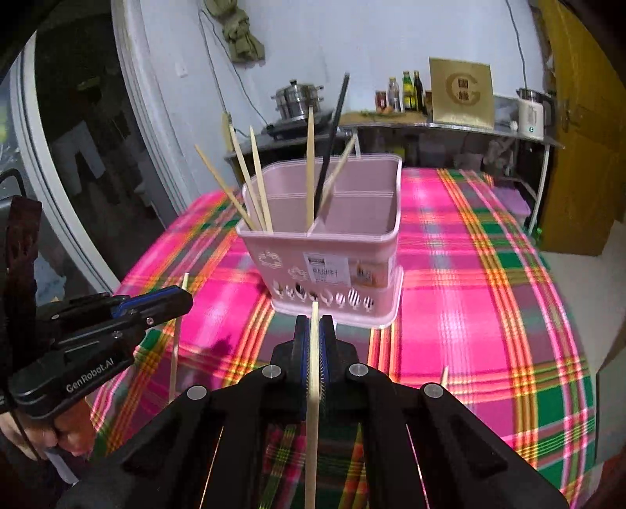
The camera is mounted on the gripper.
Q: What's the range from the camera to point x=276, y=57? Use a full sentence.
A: Looking through the camera, point x=276, y=57 is about 1141 mm away.
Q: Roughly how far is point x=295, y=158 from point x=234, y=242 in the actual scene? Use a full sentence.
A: The real-world distance between point x=295, y=158 and point x=234, y=242 is approximately 1064 mm.
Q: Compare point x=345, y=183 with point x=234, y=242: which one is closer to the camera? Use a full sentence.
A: Of point x=345, y=183 and point x=234, y=242, the one in front from the camera's view is point x=345, y=183.
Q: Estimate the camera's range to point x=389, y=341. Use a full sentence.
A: Point x=389, y=341 is at a depth of 217 mm.
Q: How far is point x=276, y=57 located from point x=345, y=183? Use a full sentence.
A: The 3D distance between point x=276, y=57 and point x=345, y=183 comes to 1577 mm.
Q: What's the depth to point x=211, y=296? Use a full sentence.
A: Point x=211, y=296 is at a depth of 323 mm.
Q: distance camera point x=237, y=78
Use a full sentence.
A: Relative to the camera, point x=237, y=78 sits at a depth of 1152 mm.
